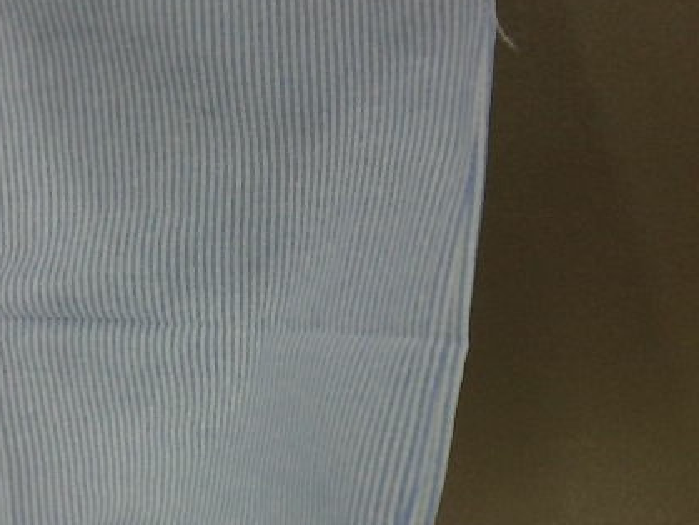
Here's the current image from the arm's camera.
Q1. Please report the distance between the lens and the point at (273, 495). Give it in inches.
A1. About 8.3 inches.

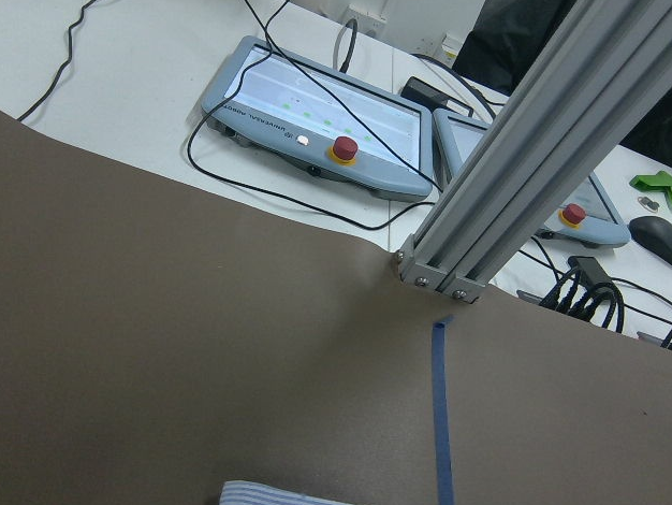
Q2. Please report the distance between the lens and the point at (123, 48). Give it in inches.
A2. About 25.3 inches.

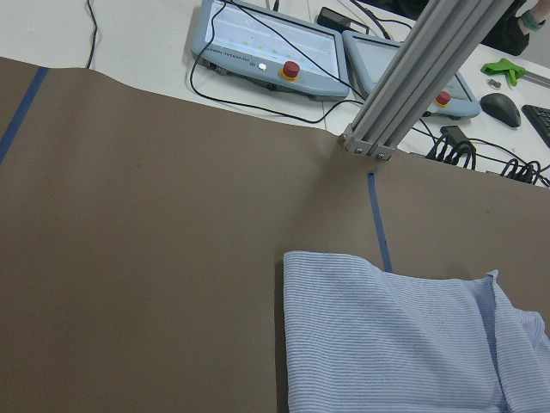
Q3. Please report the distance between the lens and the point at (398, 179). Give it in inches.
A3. About 20.9 inches.

